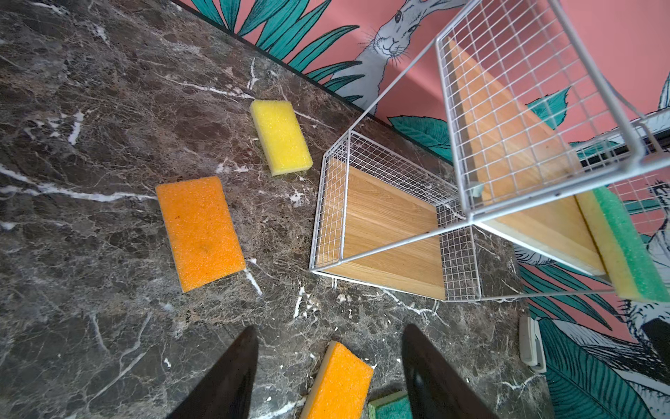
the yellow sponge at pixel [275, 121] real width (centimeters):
7
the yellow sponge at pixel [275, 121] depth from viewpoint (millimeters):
377
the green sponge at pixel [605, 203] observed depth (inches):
11
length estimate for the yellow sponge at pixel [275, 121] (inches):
5
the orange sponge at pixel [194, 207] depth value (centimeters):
28
